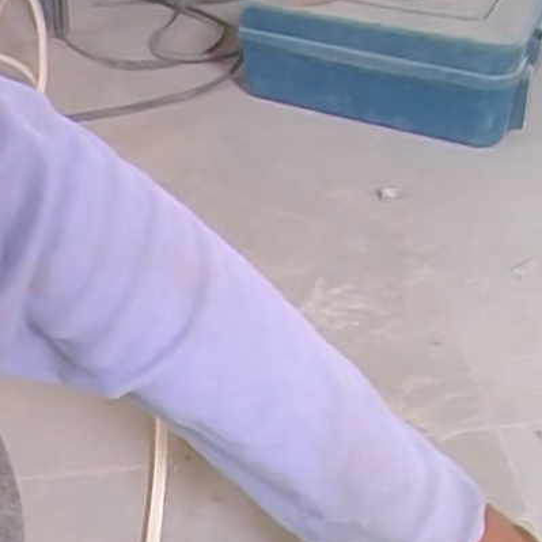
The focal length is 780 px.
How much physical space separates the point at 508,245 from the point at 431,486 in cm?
40.5

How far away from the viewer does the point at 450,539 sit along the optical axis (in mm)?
326

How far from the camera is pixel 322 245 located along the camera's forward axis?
2.325 feet

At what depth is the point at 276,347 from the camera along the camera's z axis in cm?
29.7

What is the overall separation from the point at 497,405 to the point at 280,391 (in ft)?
1.04

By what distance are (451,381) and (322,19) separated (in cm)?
40.9

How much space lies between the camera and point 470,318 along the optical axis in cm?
62.7

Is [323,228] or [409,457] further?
[323,228]

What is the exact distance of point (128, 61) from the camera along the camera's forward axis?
951 millimetres

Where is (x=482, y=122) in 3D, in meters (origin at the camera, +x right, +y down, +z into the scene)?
(0.220, -0.153, 0.799)

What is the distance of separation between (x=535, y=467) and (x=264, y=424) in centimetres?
29.5

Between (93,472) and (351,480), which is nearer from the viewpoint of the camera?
(351,480)

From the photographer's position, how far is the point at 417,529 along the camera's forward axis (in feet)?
1.05

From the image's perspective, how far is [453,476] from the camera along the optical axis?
0.35 meters

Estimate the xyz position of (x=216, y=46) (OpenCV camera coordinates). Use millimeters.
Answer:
(-71, -293, 1005)

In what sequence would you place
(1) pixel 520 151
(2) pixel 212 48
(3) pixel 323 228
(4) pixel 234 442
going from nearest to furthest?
(4) pixel 234 442 < (3) pixel 323 228 < (1) pixel 520 151 < (2) pixel 212 48

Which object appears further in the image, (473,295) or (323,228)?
(323,228)

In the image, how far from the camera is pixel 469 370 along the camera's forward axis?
591mm

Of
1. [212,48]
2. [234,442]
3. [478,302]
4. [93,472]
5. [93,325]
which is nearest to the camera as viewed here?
[93,325]

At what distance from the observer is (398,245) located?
700mm

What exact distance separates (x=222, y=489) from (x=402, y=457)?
8.81 inches

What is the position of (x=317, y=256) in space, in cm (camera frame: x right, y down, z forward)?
(4.1, -1.3, 69.5)

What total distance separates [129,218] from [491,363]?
400 mm
